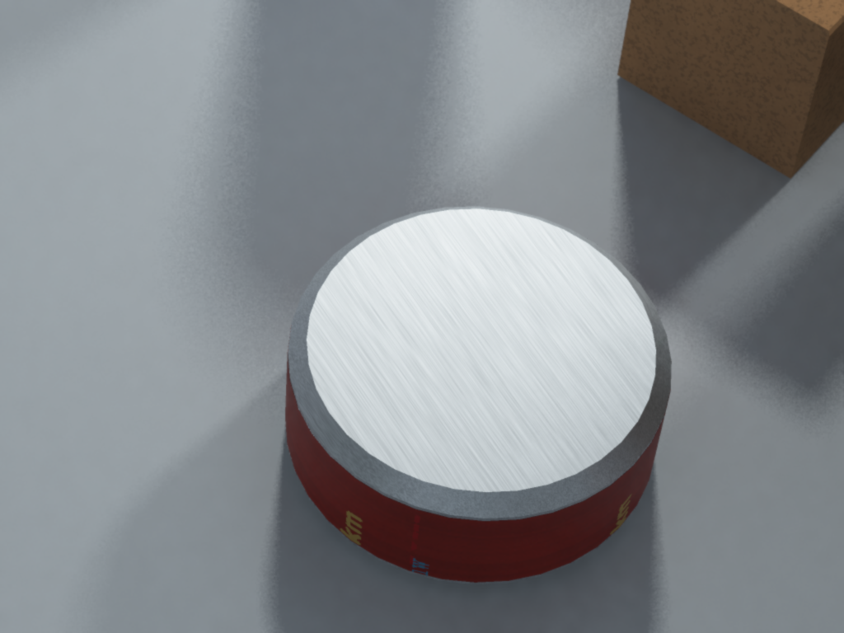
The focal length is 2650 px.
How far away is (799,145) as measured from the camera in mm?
651

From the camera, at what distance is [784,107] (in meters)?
0.65

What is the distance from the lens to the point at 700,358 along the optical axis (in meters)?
0.63

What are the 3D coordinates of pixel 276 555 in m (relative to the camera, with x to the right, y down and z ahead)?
(-0.032, 0.053, 0.588)

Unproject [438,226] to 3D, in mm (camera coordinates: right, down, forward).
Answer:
(4, -20, 601)

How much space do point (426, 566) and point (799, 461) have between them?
0.10m

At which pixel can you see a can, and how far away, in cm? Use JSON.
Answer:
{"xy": [475, 394], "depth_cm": 57.4}

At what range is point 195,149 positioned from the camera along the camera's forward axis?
656 millimetres

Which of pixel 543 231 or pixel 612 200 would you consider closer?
pixel 543 231

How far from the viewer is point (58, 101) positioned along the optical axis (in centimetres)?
66.3

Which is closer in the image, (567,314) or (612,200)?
(567,314)

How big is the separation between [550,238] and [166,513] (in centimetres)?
10.6

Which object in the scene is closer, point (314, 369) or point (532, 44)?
point (314, 369)

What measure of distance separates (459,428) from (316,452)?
3.2 centimetres

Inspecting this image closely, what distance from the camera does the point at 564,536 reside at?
0.57 metres

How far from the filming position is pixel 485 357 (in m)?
0.58

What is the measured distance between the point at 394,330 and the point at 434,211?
0.119 ft

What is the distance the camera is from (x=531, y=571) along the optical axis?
0.58m
